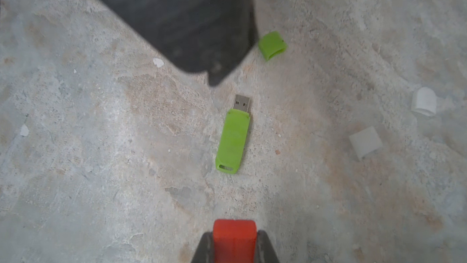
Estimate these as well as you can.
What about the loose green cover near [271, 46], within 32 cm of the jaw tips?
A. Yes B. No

A. Yes

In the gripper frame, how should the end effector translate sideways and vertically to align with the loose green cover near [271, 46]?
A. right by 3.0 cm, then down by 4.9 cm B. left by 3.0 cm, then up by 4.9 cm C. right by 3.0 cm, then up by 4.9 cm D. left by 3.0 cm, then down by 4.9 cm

C. right by 3.0 cm, then up by 4.9 cm

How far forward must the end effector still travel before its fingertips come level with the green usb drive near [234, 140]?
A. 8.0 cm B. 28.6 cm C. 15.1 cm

A. 8.0 cm

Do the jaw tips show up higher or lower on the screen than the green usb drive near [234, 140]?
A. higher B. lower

B. lower

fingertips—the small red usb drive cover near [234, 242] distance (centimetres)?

1.3 cm

